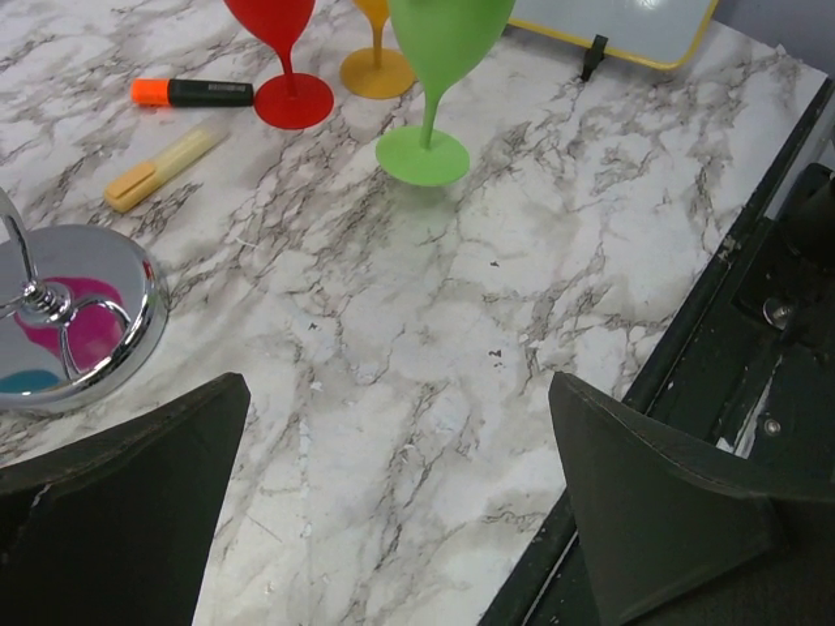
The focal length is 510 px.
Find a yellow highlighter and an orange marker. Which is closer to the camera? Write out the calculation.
Yellow highlighter: pixel (137, 183), depth: about 41.1 cm
Orange marker: pixel (149, 91), depth: about 45.8 cm
Depths: 41.1 < 45.8
Closer to the camera: yellow highlighter
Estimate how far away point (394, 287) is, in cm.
40.2
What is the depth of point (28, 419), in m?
0.337
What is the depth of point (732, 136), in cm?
50.7
